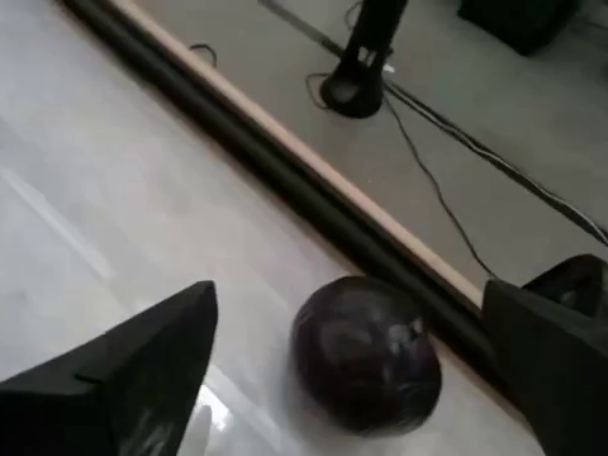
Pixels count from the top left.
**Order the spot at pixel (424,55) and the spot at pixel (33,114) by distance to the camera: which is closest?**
spot at pixel (33,114)

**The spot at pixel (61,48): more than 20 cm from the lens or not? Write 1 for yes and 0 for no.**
1

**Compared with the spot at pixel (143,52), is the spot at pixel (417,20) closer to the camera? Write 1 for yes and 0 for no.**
0

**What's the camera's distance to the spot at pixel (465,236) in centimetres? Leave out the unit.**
141.5

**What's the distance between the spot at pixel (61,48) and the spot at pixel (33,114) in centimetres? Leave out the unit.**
6.5

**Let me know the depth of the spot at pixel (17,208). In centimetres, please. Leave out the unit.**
21.4

